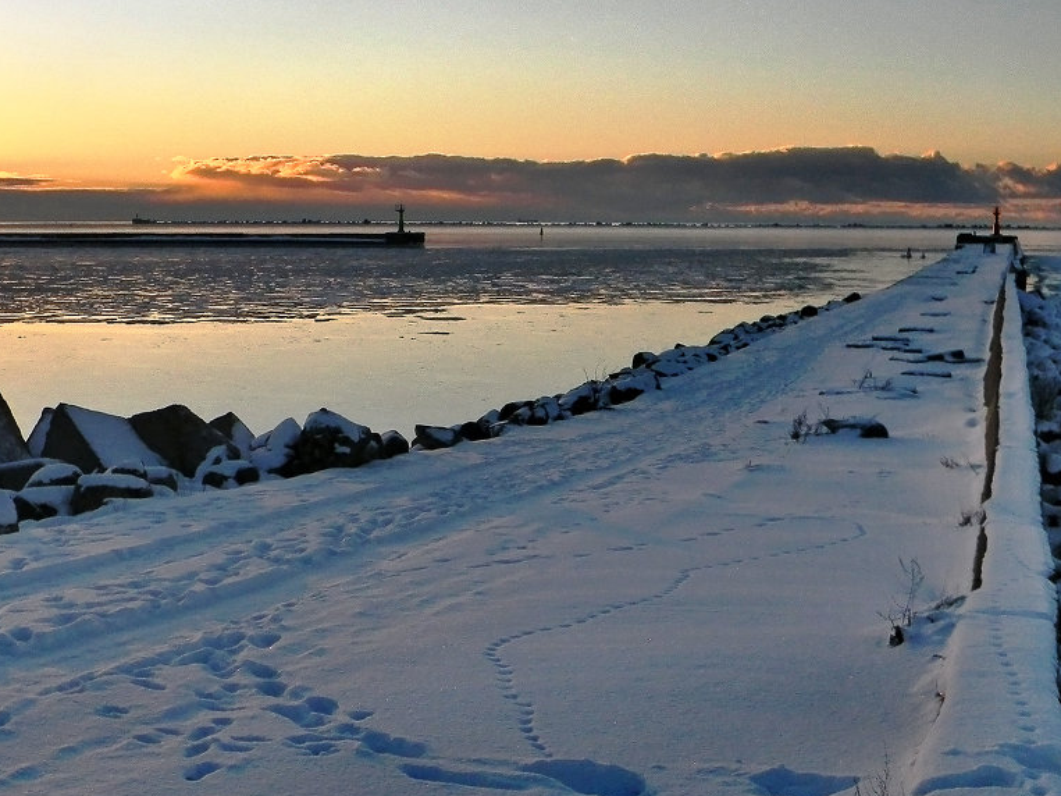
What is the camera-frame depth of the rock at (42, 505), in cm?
733.6
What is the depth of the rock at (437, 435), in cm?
987.5
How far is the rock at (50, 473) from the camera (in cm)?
790.2
